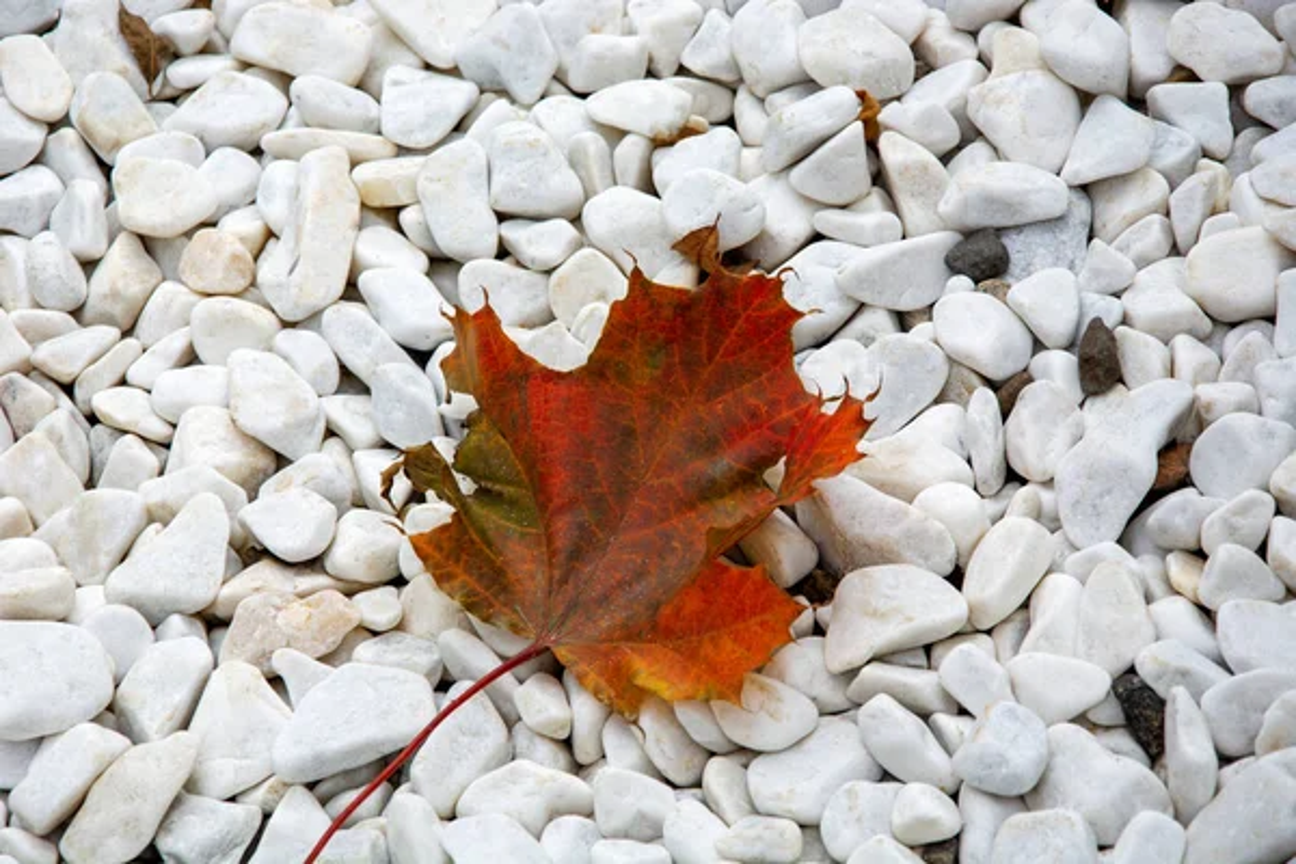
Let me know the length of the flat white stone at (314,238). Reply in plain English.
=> It's 4.9 cm long.
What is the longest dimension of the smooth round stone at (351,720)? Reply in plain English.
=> Around 3.9 cm long.
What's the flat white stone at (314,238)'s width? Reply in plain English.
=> Probably around 1.8 cm.
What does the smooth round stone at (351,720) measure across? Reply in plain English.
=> About 2.1 cm across.
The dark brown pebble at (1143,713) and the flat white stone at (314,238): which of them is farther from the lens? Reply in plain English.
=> I'd go with the flat white stone.
